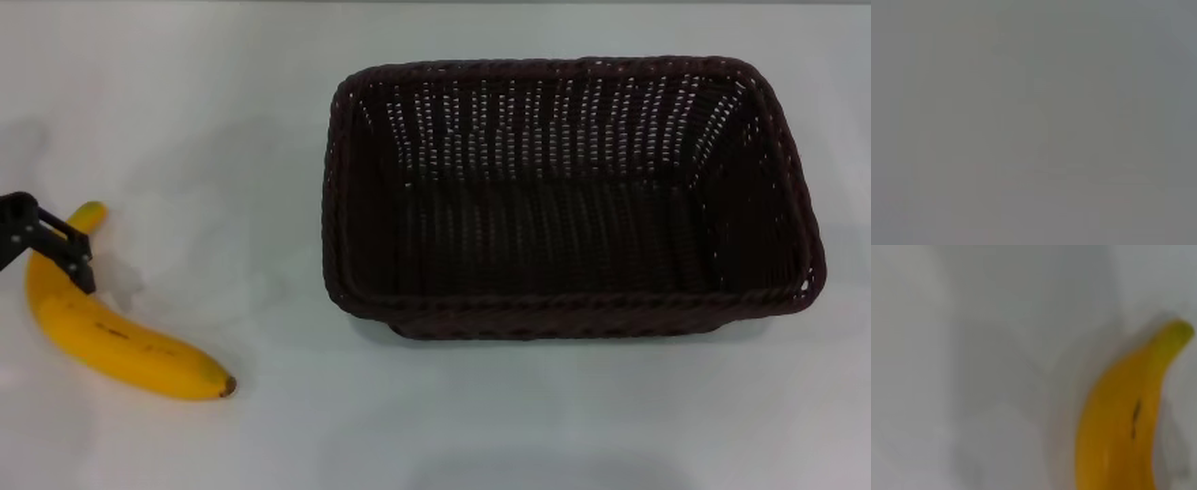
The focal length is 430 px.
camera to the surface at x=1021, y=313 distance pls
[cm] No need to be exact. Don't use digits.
eighteen centimetres
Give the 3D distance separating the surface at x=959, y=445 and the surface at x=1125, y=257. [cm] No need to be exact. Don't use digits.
eleven centimetres
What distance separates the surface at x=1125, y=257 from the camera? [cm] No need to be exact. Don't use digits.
nineteen centimetres
